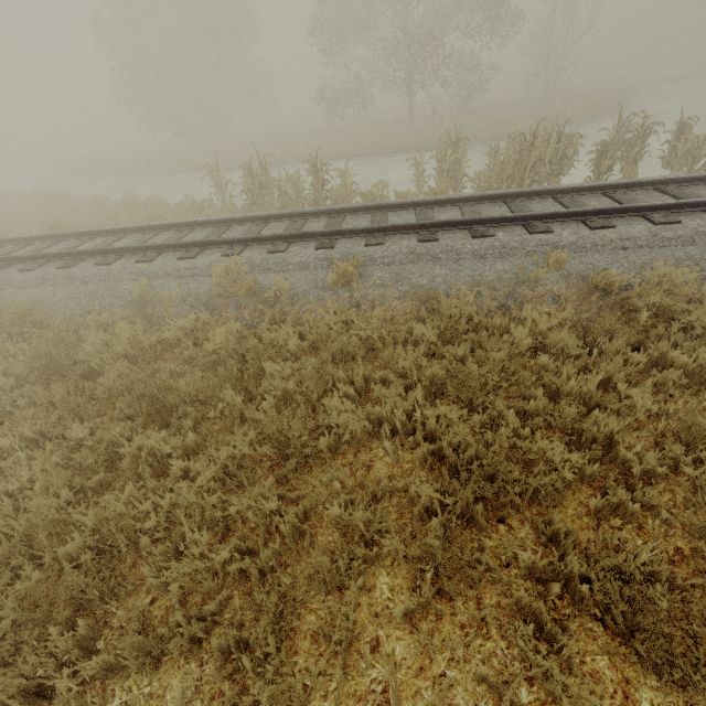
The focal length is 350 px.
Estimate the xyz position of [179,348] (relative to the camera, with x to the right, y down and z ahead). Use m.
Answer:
(-2.76, -0.08, 5.61)

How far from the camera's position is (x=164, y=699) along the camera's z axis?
2.43 meters

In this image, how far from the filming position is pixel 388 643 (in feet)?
7.70

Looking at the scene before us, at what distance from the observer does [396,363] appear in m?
4.71

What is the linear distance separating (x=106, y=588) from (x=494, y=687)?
298 cm

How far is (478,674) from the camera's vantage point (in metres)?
2.25

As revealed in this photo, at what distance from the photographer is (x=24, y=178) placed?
106ft

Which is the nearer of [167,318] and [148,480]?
[148,480]

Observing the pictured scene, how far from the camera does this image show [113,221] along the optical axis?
12.1 m

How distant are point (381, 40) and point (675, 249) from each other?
2304cm

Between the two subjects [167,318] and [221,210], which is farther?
[221,210]

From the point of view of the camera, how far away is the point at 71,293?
704cm

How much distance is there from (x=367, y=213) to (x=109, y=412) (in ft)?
21.3

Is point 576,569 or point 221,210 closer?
point 576,569

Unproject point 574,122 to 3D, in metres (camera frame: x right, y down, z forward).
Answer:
(12.61, -13.11, 20.12)

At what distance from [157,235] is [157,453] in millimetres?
7326

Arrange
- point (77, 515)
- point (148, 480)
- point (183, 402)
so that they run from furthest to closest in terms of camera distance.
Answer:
point (183, 402) → point (148, 480) → point (77, 515)

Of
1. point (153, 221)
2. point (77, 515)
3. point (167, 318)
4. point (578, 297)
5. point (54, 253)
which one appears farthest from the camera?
point (153, 221)

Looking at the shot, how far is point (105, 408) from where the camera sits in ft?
16.3

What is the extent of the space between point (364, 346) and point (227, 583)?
3.05 meters

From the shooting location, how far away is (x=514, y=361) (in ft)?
13.3
